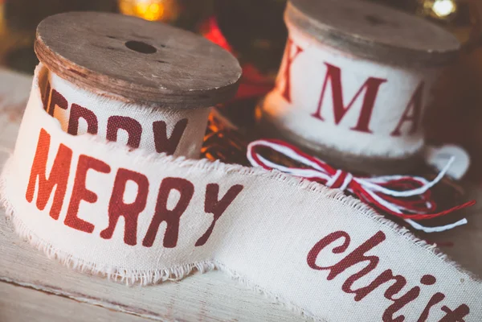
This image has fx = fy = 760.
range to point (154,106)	0.24 metres
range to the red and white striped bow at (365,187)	0.28 metres
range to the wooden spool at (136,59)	0.24 metres
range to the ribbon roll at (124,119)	0.24 metres
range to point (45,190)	0.24 metres
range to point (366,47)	0.28 metres
